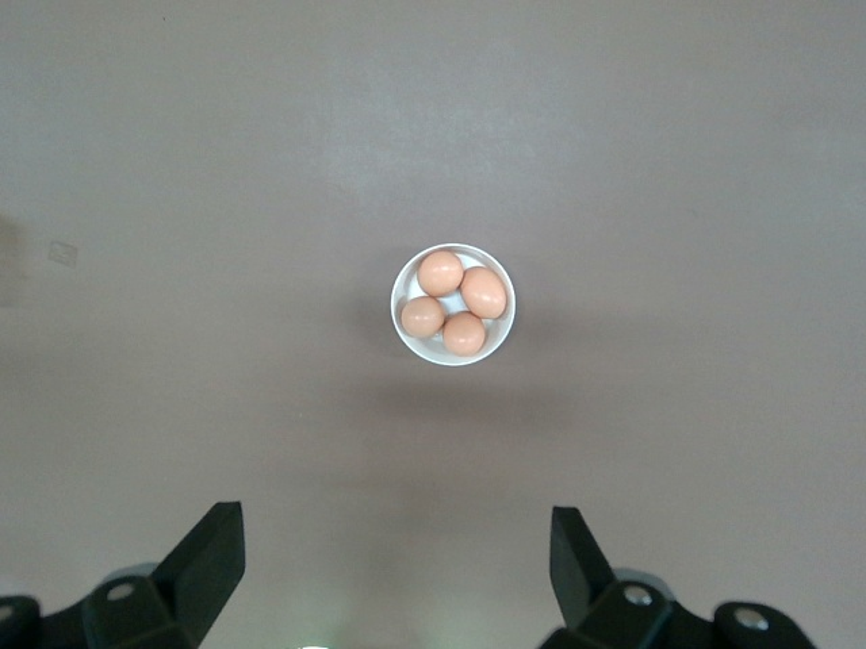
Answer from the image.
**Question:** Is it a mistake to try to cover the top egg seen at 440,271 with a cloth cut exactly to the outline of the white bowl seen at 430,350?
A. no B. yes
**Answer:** A.

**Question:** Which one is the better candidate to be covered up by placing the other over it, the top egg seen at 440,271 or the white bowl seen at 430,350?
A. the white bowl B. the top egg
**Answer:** B.

